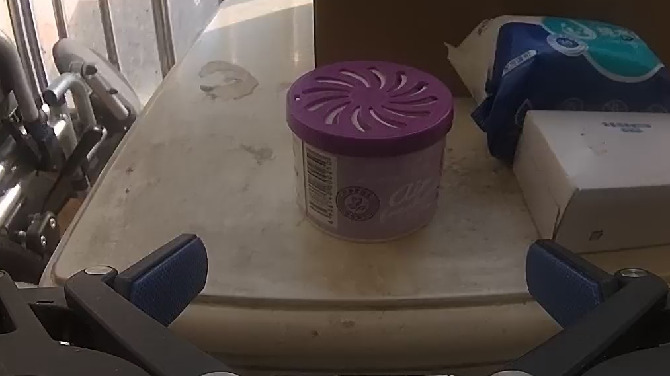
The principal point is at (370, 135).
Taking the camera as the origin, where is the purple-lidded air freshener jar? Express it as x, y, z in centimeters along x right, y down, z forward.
(0.3, 0.0, 19.2)
